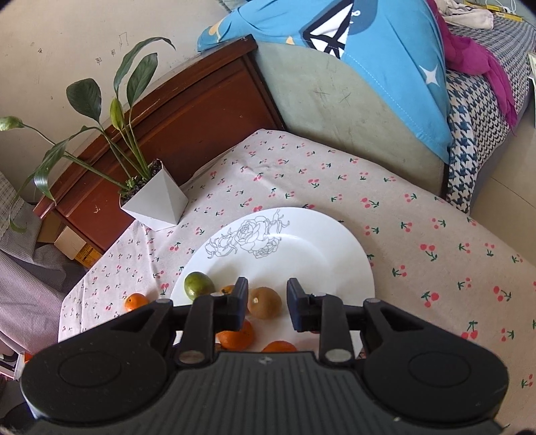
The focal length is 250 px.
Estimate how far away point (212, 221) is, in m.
0.34
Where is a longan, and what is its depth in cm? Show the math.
Pixel: (265, 303)
Opposite edges: (264, 286), (264, 320)
Span in pixels = 320 - 286 = 34 px
True span ≈ 2.7 cm
Distance from the camera = focal length × true span / span in pixels = 250 × 2.7 / 34 = 19.9 cm
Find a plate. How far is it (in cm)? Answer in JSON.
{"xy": [318, 241], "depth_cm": 22.8}
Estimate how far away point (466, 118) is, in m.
0.22
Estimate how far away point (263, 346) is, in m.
0.19
